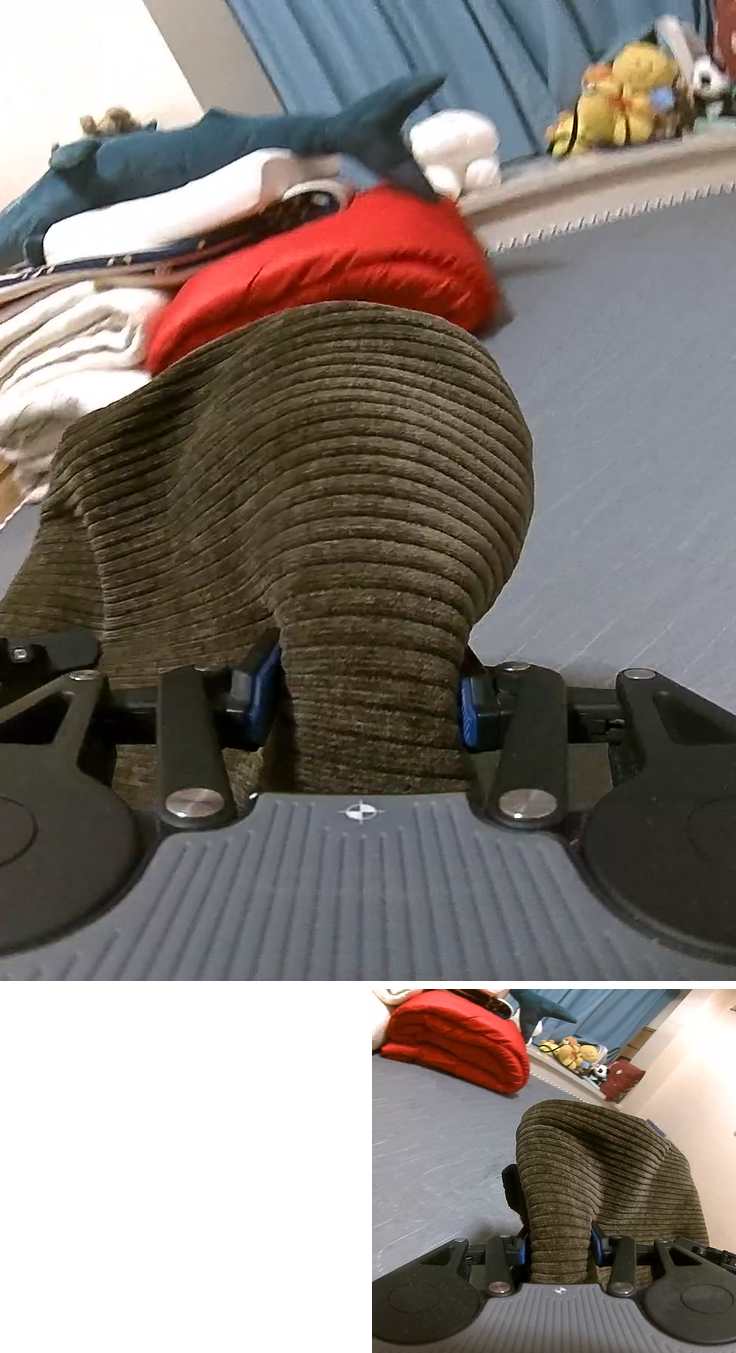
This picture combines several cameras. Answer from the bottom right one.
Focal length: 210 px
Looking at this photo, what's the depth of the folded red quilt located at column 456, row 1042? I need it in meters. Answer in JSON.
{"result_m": 0.529}
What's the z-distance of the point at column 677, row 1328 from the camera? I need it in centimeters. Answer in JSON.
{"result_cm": 3.6}
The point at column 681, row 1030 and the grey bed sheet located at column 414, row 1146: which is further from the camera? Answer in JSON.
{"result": "point at column 681, row 1030"}
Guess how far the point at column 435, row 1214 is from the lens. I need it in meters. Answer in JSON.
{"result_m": 0.269}
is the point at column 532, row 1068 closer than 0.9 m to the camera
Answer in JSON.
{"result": false}
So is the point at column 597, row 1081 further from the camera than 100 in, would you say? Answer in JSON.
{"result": false}
